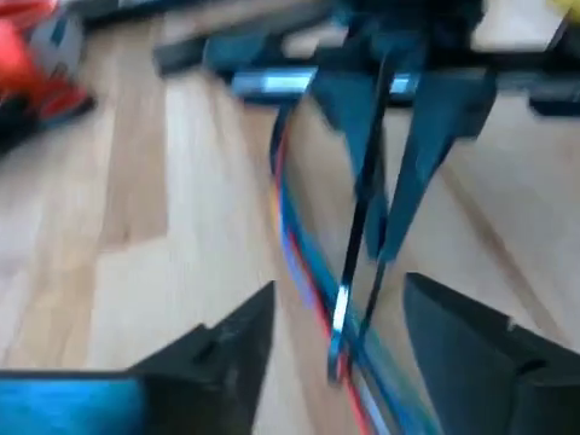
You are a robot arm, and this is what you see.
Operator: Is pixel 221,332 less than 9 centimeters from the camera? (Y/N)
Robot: Y
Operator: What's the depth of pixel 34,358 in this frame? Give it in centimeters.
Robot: 20.6 centimeters
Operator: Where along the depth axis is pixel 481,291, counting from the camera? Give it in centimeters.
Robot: 18.7 centimeters
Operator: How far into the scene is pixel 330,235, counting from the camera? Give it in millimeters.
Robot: 223 millimeters
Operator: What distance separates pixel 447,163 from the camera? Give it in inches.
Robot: 9.5 inches
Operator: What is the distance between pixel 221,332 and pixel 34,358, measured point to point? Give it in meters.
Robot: 0.190 meters
